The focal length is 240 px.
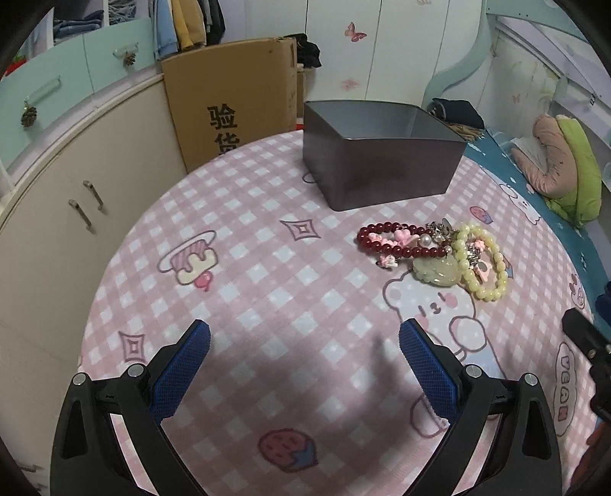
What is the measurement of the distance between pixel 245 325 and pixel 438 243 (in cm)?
16.5

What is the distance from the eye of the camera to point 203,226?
0.606ft

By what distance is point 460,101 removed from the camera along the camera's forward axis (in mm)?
988

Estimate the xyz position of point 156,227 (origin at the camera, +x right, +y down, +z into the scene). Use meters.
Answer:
(-0.136, -0.026, 0.183)

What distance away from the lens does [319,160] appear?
0.200 meters

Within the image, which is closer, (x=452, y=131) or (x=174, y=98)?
(x=452, y=131)

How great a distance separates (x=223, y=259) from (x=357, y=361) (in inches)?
4.51

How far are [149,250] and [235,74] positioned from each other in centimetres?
70.5

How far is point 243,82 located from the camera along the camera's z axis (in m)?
0.594

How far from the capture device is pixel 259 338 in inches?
5.25

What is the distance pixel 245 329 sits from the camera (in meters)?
0.136

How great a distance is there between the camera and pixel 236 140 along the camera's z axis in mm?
784

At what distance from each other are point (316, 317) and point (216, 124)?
0.848m

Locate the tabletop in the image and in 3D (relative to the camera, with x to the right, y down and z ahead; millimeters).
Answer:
(248,297), at (-38, 27, 149)

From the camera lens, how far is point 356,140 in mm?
145

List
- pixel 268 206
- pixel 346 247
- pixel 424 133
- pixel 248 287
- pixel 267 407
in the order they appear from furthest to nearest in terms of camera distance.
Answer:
pixel 424 133, pixel 268 206, pixel 346 247, pixel 248 287, pixel 267 407

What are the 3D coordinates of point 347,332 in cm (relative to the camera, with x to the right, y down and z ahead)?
(2.5, 4.7, 13.7)

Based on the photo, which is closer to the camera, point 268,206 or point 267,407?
point 267,407
